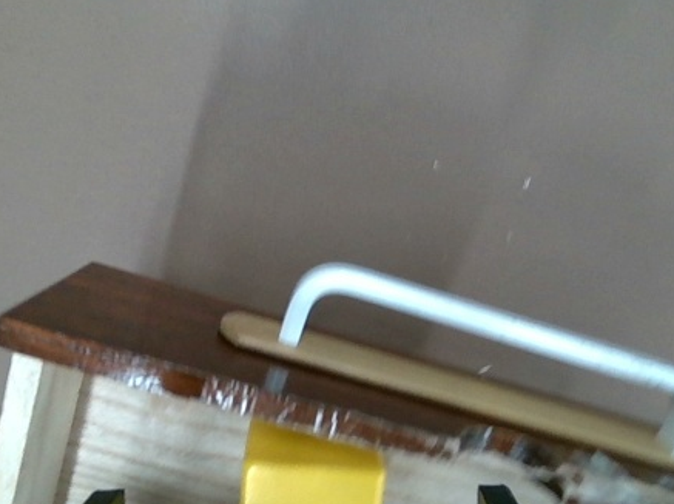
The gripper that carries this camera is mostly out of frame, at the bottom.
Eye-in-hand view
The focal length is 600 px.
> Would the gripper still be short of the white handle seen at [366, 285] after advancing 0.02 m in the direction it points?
Yes
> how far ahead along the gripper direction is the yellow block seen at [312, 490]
About 3.8 cm.
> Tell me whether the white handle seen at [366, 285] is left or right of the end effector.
Looks like right.
